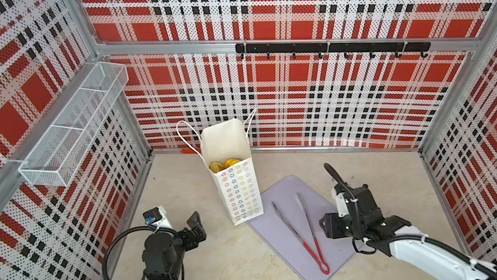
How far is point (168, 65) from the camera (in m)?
0.978
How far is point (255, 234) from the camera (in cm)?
98.7
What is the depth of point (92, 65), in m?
0.877
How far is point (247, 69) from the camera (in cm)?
99.7
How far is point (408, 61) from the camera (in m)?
0.977
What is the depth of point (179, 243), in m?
0.718
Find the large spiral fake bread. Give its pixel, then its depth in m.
(217, 166), 0.975 m
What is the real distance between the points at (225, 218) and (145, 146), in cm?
50.2
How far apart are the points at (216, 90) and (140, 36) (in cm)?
28.5
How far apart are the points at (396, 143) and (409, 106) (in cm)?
17.7
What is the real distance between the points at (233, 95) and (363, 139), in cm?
57.9
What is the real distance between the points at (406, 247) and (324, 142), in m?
0.765
